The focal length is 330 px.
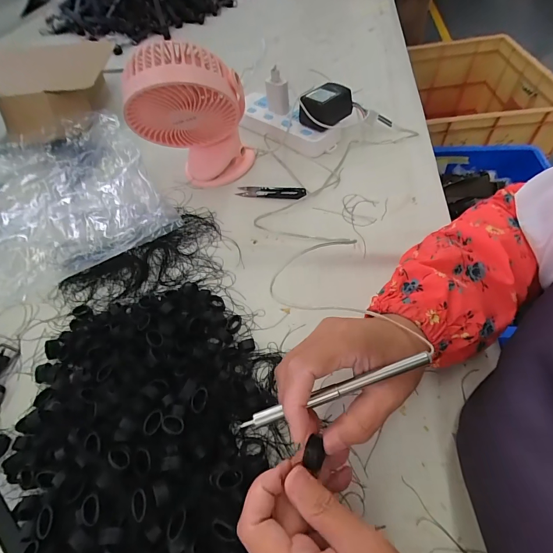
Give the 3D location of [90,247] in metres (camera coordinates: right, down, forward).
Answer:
(-0.236, -0.037, 0.422)

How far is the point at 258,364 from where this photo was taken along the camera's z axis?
0.33m

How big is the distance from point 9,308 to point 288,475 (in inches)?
14.88

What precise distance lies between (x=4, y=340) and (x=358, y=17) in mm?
959

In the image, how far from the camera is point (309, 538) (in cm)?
19.6

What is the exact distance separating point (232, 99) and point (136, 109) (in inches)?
4.30

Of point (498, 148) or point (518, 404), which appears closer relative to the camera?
point (518, 404)

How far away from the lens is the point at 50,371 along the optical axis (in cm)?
33.8

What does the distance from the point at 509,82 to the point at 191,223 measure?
1.60m

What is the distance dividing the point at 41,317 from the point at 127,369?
16.3cm

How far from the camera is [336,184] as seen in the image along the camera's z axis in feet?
1.56

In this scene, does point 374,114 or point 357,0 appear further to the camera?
point 357,0

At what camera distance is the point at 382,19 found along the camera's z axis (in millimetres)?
853

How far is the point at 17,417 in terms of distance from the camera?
1.038 ft

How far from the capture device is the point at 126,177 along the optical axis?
19.68 inches

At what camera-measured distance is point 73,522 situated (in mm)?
237

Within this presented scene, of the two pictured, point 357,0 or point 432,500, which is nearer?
point 432,500

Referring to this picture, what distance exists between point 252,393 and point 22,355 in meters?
0.26

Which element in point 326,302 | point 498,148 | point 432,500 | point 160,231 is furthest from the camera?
point 498,148

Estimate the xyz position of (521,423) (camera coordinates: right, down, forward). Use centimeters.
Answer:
(14.7, 8.8, 19.9)

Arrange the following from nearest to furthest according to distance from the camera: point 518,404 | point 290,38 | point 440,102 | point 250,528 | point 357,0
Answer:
point 250,528
point 518,404
point 290,38
point 357,0
point 440,102

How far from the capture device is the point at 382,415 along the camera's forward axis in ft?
0.73

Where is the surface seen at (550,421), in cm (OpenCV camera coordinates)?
(15.1, 8.0, 18.3)
